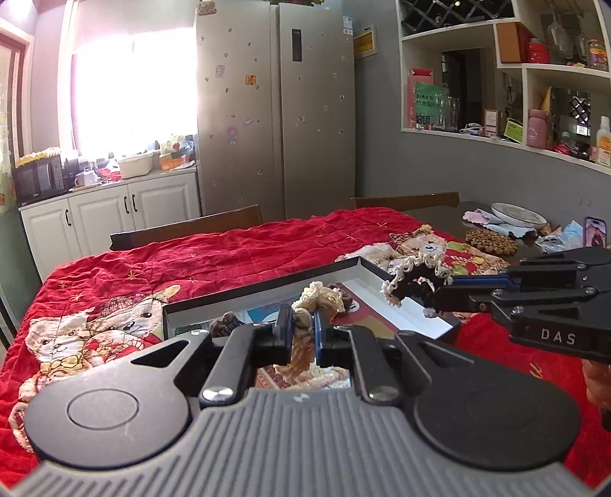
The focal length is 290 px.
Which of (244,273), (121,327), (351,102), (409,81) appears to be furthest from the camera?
(351,102)

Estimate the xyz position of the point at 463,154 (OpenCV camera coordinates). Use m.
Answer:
(0.687, -0.380, 1.038)

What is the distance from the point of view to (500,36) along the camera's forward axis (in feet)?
2.115

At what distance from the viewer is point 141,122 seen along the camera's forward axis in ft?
5.858

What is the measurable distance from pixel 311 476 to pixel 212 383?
36 millimetres

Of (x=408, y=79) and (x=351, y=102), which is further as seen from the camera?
(x=351, y=102)

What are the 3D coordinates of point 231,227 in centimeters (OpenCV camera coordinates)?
(-20.4, -4.4, 80.1)

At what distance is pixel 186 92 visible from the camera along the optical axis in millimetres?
1826

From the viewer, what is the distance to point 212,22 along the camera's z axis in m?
1.067

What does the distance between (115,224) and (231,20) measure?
4.588 ft

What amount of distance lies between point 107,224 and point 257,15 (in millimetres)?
1539

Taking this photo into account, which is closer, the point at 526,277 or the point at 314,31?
the point at 526,277

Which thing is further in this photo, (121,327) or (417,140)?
(417,140)

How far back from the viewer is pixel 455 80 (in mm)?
2011

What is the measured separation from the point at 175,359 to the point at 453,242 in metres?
0.640

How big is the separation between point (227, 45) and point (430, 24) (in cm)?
101.1

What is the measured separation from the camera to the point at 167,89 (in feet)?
5.800

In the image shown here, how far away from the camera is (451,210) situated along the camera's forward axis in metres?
0.882

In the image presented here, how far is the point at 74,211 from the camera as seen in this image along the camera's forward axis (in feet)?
4.575

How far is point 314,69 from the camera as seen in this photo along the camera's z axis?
4.505 ft

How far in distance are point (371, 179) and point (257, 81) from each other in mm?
873

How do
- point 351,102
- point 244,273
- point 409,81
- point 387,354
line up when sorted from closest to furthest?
point 387,354
point 244,273
point 409,81
point 351,102

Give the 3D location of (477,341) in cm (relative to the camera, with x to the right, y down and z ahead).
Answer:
(23.3, 13.0, 31.0)
